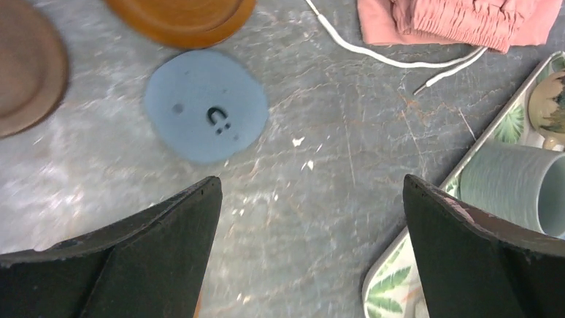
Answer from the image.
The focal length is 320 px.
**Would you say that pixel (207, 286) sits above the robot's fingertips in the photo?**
No.

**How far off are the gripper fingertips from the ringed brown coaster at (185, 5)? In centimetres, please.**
It measures 15.8 centimetres.

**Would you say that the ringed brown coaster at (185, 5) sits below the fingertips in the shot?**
No.

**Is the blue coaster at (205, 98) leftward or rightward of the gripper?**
Left, that's it.

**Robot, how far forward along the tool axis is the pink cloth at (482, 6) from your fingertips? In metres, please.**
0.196 metres along the approach axis.

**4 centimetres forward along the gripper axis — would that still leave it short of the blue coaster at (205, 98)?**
yes

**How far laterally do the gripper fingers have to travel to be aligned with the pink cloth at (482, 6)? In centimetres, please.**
15.7 centimetres to the right, more or less.

